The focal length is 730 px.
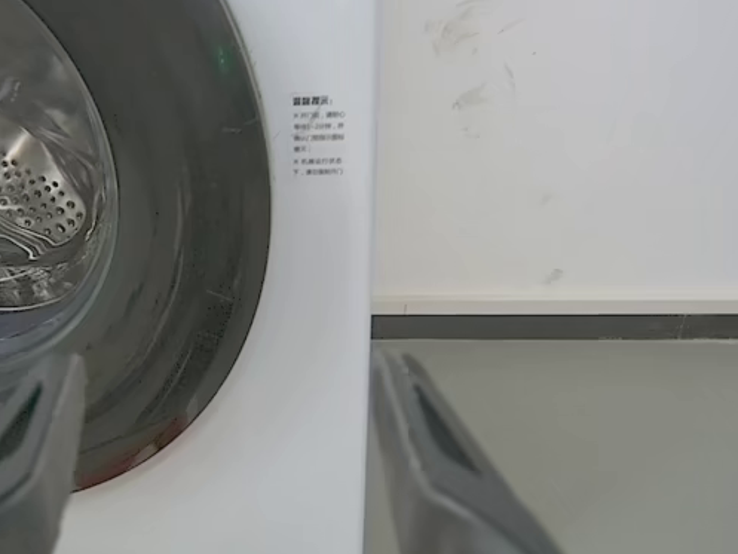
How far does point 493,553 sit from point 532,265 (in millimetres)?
1092

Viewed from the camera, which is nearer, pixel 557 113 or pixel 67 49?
pixel 67 49

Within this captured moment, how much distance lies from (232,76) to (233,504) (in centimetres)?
34.0

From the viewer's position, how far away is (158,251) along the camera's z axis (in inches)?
17.29

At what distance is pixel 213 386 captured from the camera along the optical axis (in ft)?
1.520

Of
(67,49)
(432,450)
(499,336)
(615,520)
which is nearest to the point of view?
(432,450)

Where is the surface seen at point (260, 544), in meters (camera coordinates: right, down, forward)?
(-0.088, 0.219, 0.586)

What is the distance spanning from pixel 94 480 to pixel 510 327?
0.806 meters

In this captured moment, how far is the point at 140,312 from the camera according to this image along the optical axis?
45.8 centimetres

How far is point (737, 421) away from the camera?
1039 millimetres

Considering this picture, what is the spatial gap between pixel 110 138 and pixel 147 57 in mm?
61

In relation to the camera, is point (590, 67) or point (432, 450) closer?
point (432, 450)

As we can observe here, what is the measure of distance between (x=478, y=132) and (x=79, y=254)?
26.49 inches

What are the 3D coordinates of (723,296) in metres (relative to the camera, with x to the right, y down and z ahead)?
(0.503, 0.030, 1.186)

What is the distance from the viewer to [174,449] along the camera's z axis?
0.538 metres

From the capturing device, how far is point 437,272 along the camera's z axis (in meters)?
1.149

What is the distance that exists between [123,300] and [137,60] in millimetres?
156

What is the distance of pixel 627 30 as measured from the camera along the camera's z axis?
3.334 feet

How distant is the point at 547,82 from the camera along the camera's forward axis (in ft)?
3.407

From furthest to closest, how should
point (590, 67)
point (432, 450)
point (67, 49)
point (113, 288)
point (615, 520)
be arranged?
point (590, 67) → point (615, 520) → point (113, 288) → point (67, 49) → point (432, 450)

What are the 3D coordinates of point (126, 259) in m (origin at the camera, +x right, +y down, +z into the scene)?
(-0.153, -0.013, 0.449)

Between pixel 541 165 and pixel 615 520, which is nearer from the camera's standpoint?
pixel 615 520

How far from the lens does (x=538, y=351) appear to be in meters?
1.180
